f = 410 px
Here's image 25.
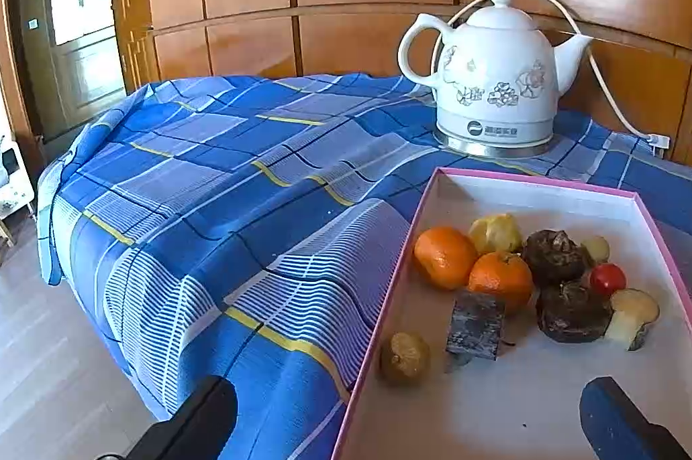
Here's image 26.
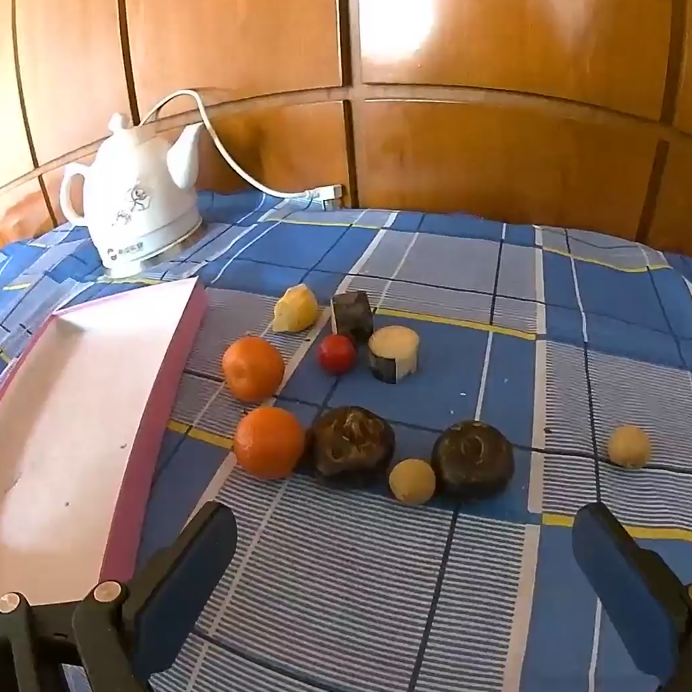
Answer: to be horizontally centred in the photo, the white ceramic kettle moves right.
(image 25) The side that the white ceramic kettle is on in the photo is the right.
